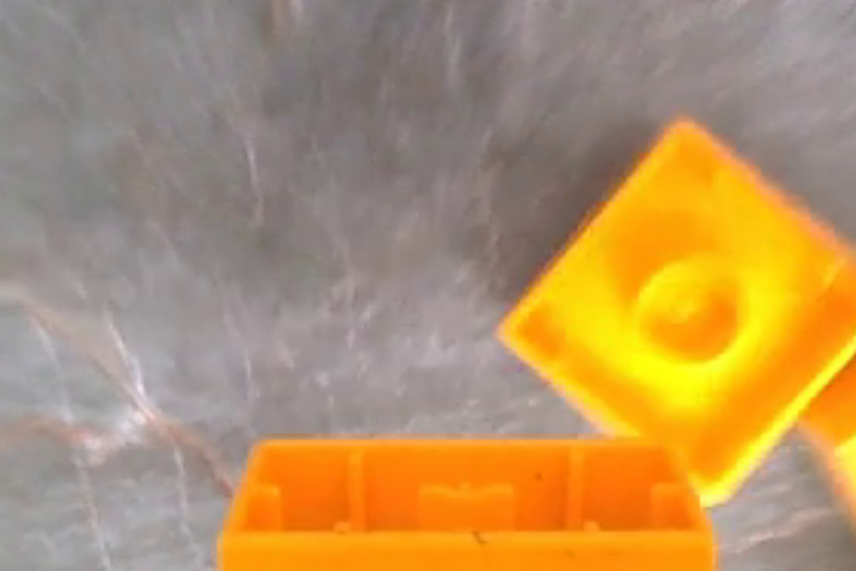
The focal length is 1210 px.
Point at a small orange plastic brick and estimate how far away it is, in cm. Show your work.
Position in the image: (701, 309)
Edge pixels: (592, 221), (806, 404)
Apparent size = √((806 - 592)² + (404 - 221)²) = 282 px
Real size ≈ 3.1 cm
Distance = focal length · real size / apparent size = 1210 · 3.1 / 282 = 13.3 cm
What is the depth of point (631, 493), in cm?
8.8
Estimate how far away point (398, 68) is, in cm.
14.3
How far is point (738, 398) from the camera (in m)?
0.136
